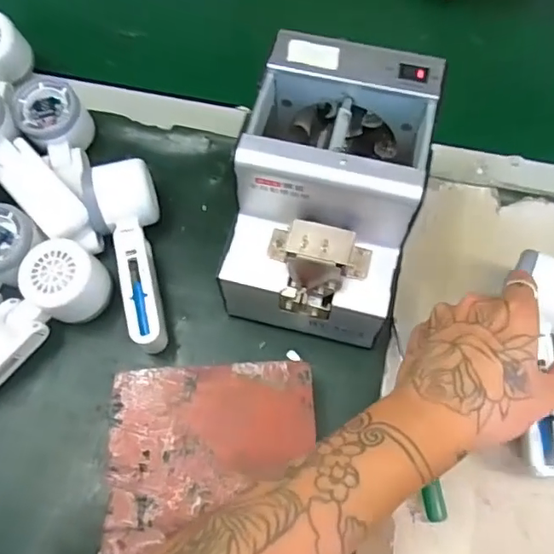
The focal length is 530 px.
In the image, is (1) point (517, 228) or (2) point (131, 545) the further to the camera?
(1) point (517, 228)

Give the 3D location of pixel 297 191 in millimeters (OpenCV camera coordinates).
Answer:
(14, -57, 354)

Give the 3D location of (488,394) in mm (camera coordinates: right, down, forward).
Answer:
(124, 69, 312)

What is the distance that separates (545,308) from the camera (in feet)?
1.351

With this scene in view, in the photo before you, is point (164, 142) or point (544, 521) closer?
point (544, 521)

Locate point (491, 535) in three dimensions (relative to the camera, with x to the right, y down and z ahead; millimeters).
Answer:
(153, 184, 379)

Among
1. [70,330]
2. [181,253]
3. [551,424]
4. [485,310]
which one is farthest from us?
[181,253]

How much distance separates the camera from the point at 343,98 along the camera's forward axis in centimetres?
38.3

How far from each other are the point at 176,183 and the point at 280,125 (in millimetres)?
132

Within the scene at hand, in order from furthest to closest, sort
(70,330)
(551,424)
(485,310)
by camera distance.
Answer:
1. (70,330)
2. (551,424)
3. (485,310)

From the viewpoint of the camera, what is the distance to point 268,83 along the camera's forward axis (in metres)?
0.379

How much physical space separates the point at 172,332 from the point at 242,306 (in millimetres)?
66

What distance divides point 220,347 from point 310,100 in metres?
0.210

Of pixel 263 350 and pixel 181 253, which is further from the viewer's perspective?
pixel 181 253

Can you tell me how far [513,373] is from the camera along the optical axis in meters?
0.318

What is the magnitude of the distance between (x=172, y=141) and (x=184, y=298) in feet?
0.527

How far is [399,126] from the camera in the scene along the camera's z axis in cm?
39.6

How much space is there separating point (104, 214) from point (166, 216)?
0.209 feet

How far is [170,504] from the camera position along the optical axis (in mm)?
356

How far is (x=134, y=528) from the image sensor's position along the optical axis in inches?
13.81

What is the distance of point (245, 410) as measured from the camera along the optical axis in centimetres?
38.2

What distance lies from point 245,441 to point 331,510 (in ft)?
0.346

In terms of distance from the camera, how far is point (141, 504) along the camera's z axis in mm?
356
